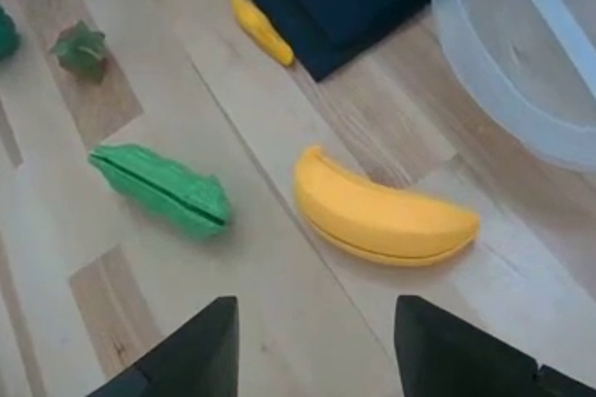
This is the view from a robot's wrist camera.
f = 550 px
> Which arrow key, left or right, moves a cursor on this image from the yellow banana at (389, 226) toward the green pea pod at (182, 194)?
A) left B) right
A)
> On a slide of this picture viewed from its printed side, which way from the yellow banana is the green pea pod, right or left?
A) left B) right
A)
